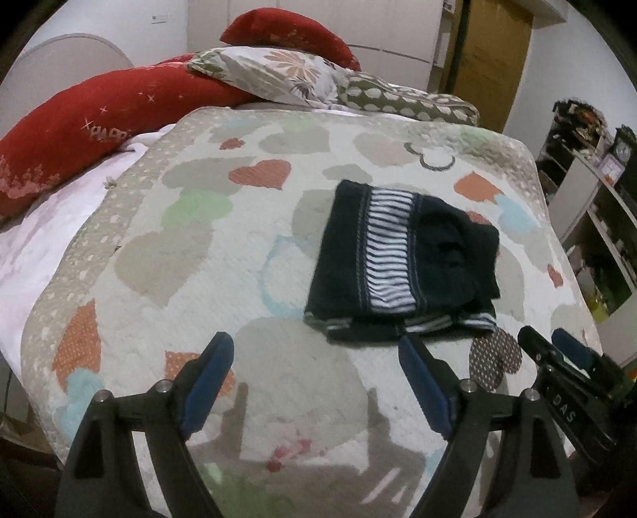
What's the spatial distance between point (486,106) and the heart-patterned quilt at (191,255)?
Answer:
3.121 metres
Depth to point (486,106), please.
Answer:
1.786 metres
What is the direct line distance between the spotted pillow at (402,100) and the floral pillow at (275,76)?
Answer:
0.348 metres
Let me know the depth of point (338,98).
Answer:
0.587 metres
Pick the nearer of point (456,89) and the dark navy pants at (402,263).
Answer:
The dark navy pants at (402,263)
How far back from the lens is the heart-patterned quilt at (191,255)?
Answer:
0.227 metres
